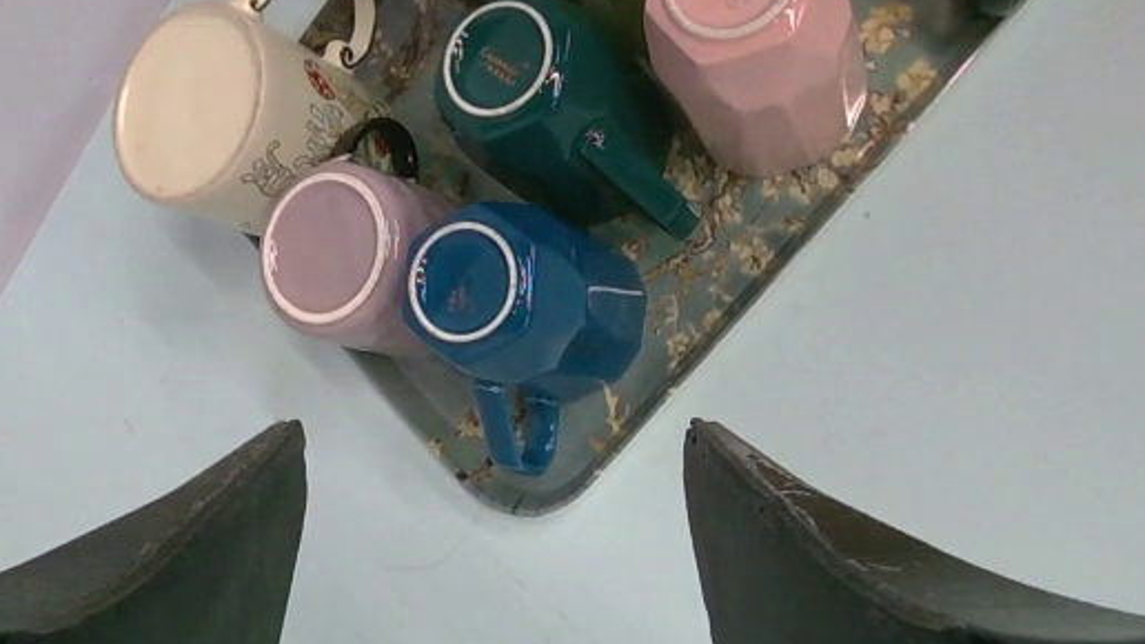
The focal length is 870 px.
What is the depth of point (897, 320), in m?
0.373
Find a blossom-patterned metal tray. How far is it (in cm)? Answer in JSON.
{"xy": [919, 32], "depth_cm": 38.0}
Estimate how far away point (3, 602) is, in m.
0.074
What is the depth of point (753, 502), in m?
0.108
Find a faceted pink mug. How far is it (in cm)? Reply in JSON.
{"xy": [751, 25], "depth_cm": 29.8}
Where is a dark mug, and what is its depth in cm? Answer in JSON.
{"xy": [544, 103], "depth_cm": 33.2}
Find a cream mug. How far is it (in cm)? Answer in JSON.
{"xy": [227, 109], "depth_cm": 40.1}
